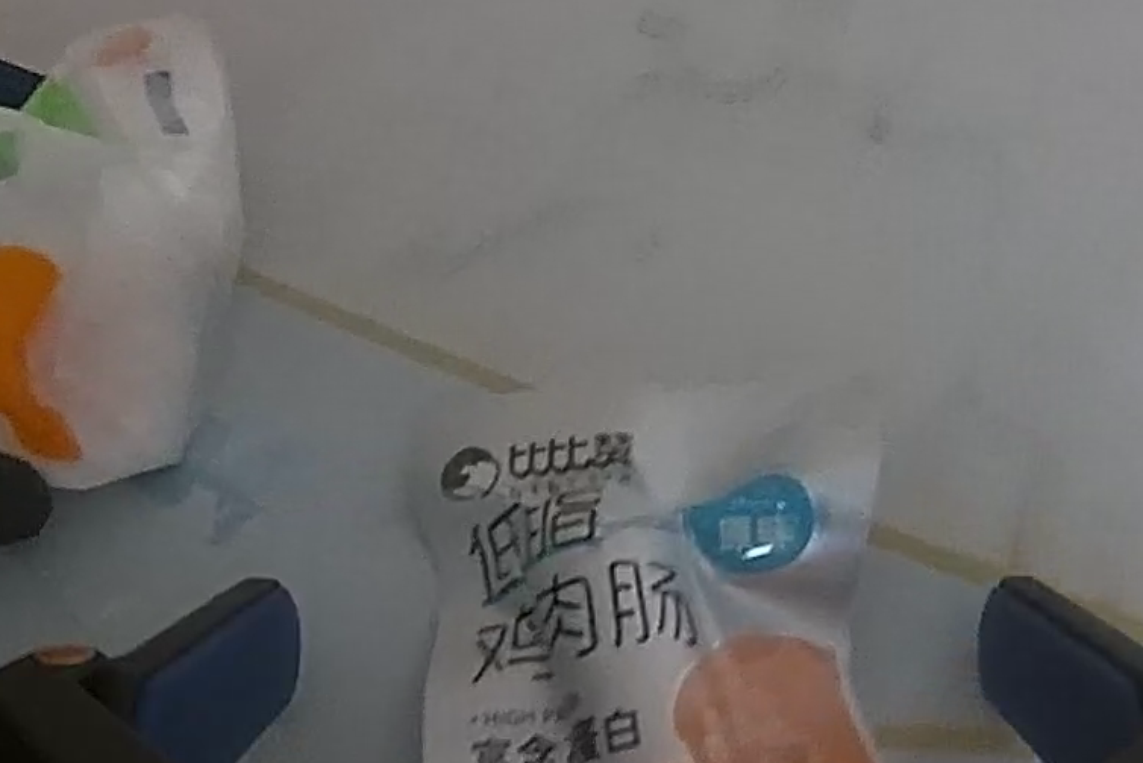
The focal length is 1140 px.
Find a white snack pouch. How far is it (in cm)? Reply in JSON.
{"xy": [640, 707], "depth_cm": 13.3}
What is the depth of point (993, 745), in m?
0.143
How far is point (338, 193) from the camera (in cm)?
22.0
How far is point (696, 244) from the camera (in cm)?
20.8
